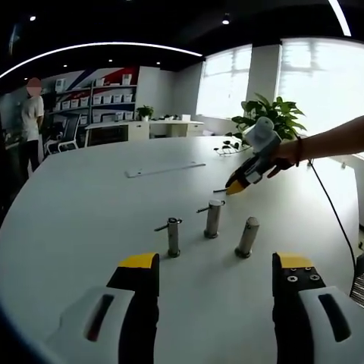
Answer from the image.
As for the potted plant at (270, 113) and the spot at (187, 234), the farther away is the potted plant at (270, 113).
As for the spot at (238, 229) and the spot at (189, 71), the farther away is the spot at (189, 71).
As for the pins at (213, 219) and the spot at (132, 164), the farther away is the spot at (132, 164).
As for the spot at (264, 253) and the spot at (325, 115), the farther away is the spot at (325, 115).
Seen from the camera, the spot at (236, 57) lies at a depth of two hundred seventy-one centimetres.
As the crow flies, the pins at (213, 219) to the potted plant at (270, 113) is seventy-five centimetres.
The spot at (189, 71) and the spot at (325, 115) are four hundred thirty-three centimetres apart.
